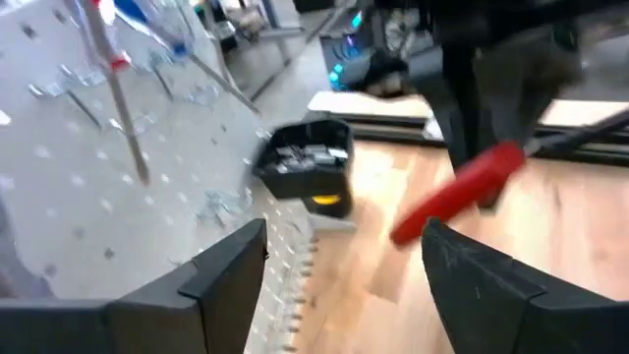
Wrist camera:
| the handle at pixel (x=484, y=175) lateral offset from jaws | Right 55 mm |
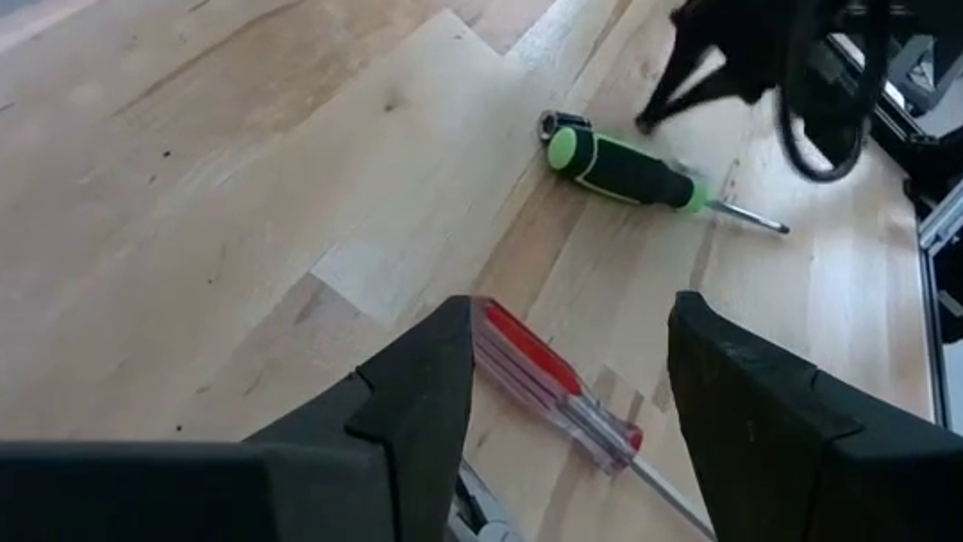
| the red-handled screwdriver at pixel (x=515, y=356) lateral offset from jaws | Left 13 mm |
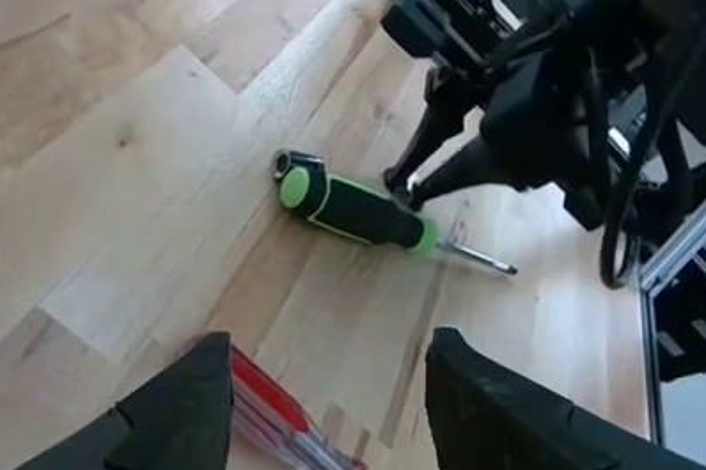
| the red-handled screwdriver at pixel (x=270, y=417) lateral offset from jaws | Left 15 mm |
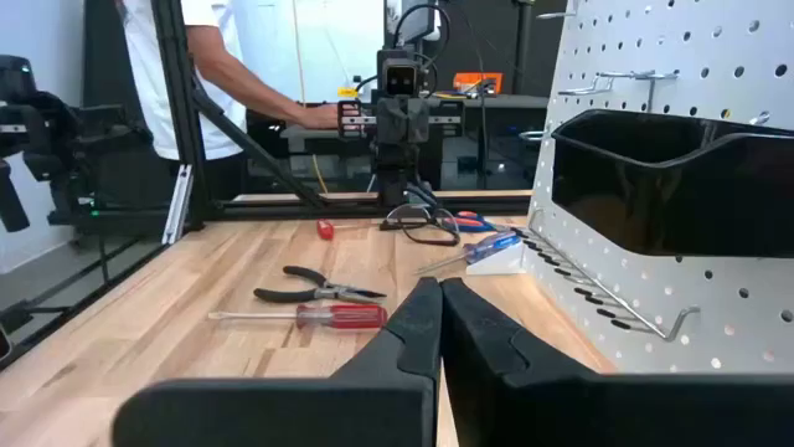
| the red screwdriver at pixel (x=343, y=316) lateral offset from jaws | Left 75 mm |
